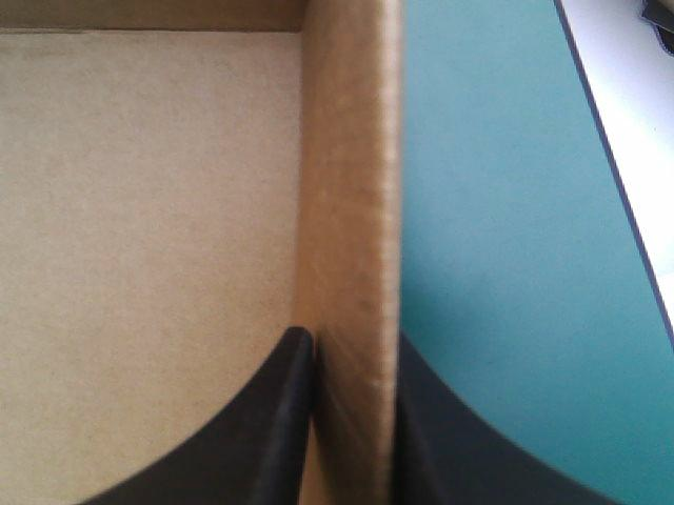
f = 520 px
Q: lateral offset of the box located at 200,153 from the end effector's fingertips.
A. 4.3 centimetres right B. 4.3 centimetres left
B. 4.3 centimetres left
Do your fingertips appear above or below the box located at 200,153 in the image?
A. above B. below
B. below
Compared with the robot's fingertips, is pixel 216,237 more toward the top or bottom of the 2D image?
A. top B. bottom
A. top
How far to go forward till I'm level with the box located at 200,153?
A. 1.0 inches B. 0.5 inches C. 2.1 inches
C. 2.1 inches
